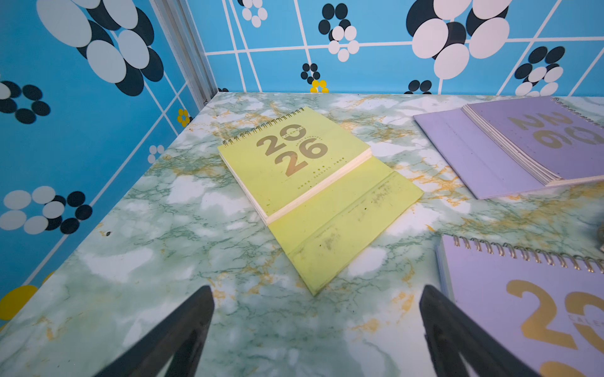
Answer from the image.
[request] How far forward, along the gripper's axis, is the yellow-green calendar at (294, 170) from the tips of the jaws? (in millimeters)
[reply] 170 millimeters.
[request] how far left-right is the yellow-green calendar at (294, 170) relative to the hand
(in millimeters)
[reply] Left 21 millimeters.
